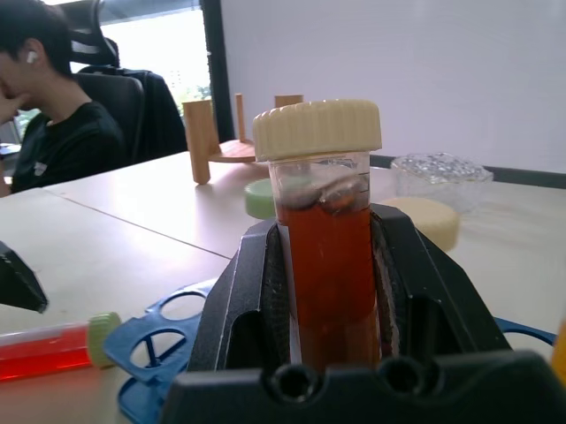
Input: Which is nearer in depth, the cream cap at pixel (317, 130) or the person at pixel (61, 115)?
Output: cream cap
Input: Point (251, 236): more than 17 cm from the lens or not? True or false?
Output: false
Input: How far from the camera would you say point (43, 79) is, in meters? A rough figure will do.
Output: 0.89
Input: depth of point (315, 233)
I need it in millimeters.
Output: 83
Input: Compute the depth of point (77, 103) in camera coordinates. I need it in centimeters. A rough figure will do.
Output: 96
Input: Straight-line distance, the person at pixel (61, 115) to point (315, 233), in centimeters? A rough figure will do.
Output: 109
